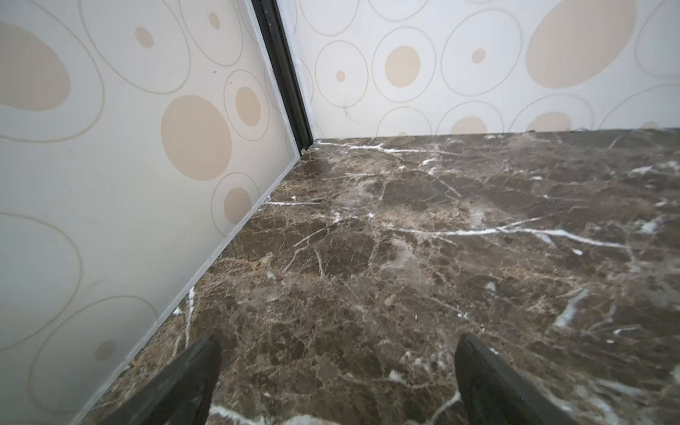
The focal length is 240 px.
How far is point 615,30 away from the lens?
0.295m

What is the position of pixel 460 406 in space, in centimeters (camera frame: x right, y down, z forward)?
(7.7, 11.3, 14.7)

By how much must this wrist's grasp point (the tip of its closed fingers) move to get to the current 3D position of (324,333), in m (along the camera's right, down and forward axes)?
(-0.010, 0.043, 0.104)

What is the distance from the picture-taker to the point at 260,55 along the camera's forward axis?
1.368ft

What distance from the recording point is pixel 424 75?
1.292ft

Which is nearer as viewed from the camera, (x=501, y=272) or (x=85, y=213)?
(x=501, y=272)

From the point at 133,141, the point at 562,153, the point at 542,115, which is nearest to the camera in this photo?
the point at 133,141

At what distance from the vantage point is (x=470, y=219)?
0.832ft

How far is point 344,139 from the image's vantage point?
46.3 cm

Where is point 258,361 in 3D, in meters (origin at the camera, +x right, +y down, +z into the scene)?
(-0.064, 0.113, 0.193)

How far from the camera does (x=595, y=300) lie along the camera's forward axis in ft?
0.571

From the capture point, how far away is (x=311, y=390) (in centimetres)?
17.0

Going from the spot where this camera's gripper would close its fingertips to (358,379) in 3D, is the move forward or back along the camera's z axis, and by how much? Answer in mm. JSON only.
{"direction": "forward", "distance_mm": 75}

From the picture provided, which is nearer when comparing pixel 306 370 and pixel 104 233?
pixel 306 370

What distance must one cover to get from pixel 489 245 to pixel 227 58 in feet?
1.367

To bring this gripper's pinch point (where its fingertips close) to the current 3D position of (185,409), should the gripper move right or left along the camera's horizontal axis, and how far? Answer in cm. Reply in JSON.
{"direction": "left", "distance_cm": 4.8}

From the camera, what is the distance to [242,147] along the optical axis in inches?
15.66

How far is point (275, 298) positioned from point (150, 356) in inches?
4.68

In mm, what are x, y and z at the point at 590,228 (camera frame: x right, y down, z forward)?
(232, 14, 217)

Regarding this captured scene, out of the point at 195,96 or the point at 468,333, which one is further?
the point at 195,96

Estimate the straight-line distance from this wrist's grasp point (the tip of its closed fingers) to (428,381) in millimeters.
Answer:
106

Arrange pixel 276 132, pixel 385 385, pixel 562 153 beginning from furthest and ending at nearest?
pixel 276 132
pixel 562 153
pixel 385 385

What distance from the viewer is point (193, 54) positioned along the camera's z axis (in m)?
0.309

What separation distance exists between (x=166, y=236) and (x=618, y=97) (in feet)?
2.063

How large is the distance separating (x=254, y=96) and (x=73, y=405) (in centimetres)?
42.3

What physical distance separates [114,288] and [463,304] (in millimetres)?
345

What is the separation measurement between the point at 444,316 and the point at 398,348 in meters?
0.044
